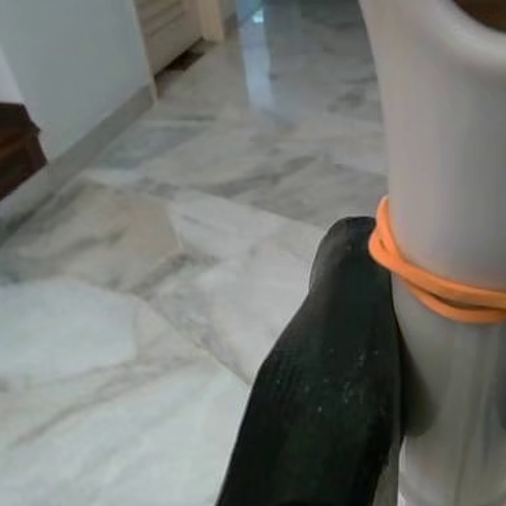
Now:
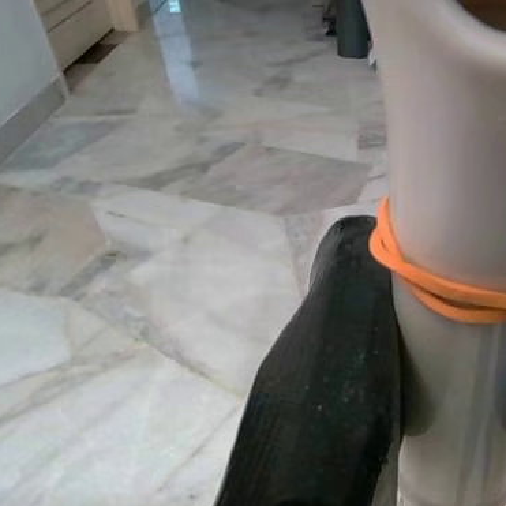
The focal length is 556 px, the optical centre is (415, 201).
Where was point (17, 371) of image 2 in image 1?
[86, 364]
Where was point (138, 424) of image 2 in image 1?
[192, 432]
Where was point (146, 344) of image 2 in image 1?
[206, 351]
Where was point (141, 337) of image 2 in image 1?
[202, 344]
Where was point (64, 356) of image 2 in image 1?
[131, 354]
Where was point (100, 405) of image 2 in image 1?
[158, 408]
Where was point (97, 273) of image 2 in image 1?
[167, 275]
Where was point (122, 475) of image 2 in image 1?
[173, 481]
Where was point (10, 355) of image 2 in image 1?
[82, 347]
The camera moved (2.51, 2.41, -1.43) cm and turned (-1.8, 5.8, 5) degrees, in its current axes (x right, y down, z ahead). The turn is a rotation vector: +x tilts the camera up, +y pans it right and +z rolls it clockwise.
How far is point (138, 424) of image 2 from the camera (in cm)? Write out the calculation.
Same point in image 1: (192, 432)
Lens distortion: small
Without the rotation = (192, 432) rotated by (1.8, -5.8, -5) degrees = (149, 443)
Parallax in y = 443 - 424 = 19 px
Pixels from centre = 443 - 201 = 242 px
Depth = (focal length · move down - pixels from centre · move ahead) / parallax = (556 · 2.41 - 242 · (-1.43)) / 19 = (1339.96 - (-346.06)) / 19 = 1686.02 / 19 = 88.7 cm
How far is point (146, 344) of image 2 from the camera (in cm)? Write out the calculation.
Same point in image 1: (206, 351)
Lens distortion: small
Without the rotation = (206, 351) rotated by (1.8, -5.8, -5) degrees = (155, 359)
Parallax in y = 359 - 344 = 15 px
Pixels from centre = 359 - 201 = 158 px
Depth = (focal length · move down - pixels from centre · move ahead) / parallax = (556 · 2.41 - 158 · (-1.43)) / 15 = (1339.96 - (-225.94)) / 15 = 1565.9 / 15 = 104.4 cm
